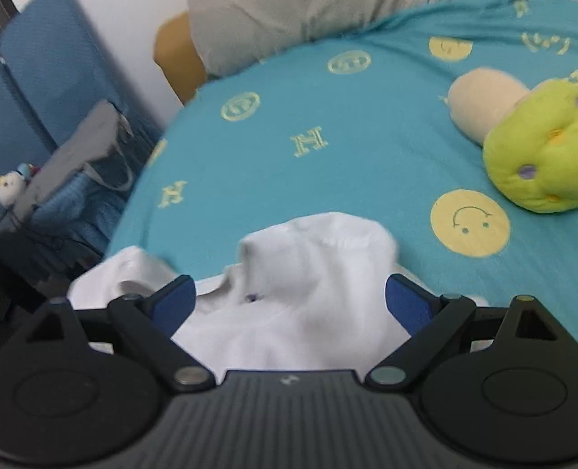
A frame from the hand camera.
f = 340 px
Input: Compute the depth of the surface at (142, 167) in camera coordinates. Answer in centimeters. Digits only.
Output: 80.7
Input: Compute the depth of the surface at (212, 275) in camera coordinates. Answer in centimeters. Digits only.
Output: 32.9
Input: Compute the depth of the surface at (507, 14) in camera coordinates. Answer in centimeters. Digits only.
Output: 41.3
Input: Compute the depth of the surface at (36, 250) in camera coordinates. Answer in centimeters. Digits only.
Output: 75.8
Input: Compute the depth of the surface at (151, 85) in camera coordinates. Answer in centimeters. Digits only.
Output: 88.5
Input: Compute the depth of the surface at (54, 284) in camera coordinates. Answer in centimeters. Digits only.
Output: 119.4
